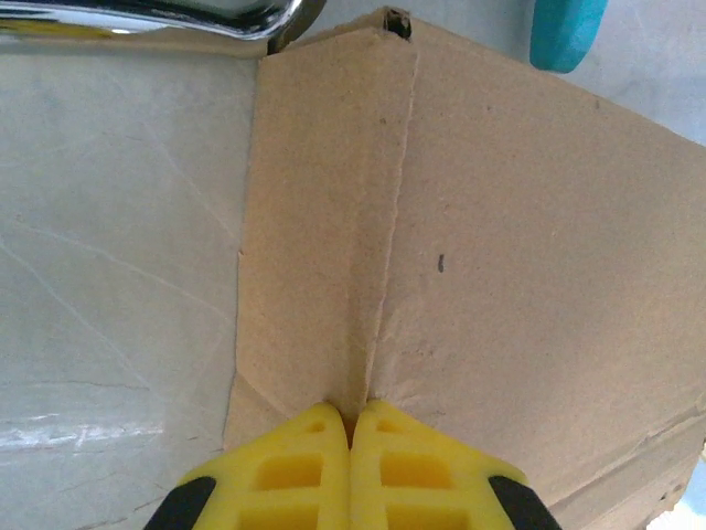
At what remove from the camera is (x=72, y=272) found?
0.308ft

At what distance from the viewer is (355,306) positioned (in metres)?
0.09

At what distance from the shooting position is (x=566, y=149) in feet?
0.38

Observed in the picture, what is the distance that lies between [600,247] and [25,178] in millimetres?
158

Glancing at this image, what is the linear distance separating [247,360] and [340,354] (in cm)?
4.0

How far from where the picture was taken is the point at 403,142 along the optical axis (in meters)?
0.08

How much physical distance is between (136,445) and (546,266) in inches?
4.87

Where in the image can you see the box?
(496,243)

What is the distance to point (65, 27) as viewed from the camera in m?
0.08

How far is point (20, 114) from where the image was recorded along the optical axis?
0.268 feet

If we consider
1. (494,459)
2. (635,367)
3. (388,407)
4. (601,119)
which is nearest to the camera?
(494,459)

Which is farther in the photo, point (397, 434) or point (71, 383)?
point (71, 383)

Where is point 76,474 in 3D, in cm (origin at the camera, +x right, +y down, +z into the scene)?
(-6.7, 5.1, 10.6)

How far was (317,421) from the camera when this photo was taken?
0.271 feet

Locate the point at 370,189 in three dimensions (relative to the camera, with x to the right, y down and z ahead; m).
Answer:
(0.004, -0.014, 0.081)

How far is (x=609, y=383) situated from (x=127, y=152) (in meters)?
0.20

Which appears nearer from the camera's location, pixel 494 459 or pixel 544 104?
pixel 494 459

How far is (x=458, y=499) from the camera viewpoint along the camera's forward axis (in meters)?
0.06
